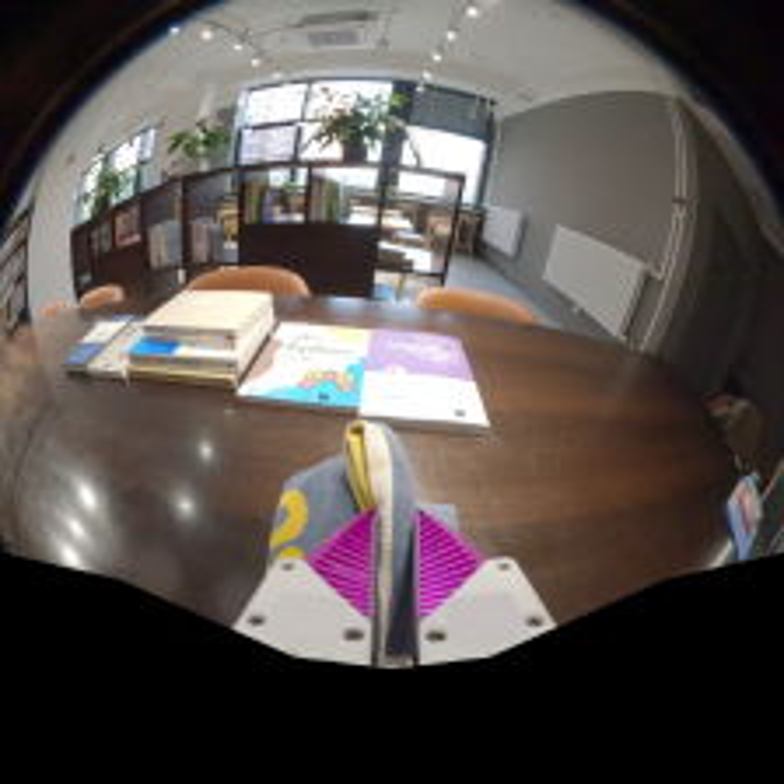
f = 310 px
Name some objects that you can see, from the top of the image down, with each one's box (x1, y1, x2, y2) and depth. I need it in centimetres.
- dark wooden bookshelf: [70, 161, 466, 298], 141.8 cm
- white radiator: [483, 203, 525, 256], 416.1 cm
- white radiator: [542, 228, 644, 336], 206.9 cm
- orange chair: [186, 266, 312, 298], 79.8 cm
- orange chair: [413, 287, 539, 326], 84.3 cm
- thick cream book: [144, 290, 273, 340], 45.0 cm
- purple and white book: [360, 329, 490, 430], 49.8 cm

